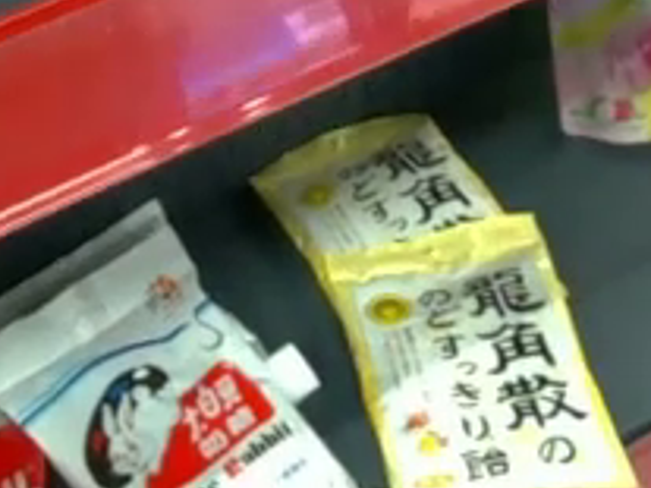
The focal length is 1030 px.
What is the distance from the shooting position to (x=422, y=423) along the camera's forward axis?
57.3 centimetres

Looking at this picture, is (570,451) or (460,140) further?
(460,140)

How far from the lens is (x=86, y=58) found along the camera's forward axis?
0.205 meters

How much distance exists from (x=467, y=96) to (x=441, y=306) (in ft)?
0.649

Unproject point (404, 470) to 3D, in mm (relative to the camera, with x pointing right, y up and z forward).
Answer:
(41, -122, 558)

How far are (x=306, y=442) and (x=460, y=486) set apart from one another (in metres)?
0.085

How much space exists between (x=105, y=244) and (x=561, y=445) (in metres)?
0.297

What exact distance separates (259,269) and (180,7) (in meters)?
0.471

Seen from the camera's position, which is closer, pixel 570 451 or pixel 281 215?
pixel 570 451

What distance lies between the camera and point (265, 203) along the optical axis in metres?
0.705

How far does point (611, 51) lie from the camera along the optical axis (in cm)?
68.4

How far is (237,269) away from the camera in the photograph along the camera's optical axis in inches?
26.71

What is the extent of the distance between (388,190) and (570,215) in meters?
0.119

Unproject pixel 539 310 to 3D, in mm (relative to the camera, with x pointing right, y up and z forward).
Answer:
(124, -40, 617)

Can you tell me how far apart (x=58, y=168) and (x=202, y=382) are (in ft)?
1.239

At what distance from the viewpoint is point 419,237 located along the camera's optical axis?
65.8cm

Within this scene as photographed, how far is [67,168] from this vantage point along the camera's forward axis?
0.686 feet

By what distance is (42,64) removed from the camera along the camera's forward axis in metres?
0.203

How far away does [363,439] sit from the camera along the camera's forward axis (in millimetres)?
587

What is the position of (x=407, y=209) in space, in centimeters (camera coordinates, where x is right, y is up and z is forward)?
(5.1, 2.1, 67.3)
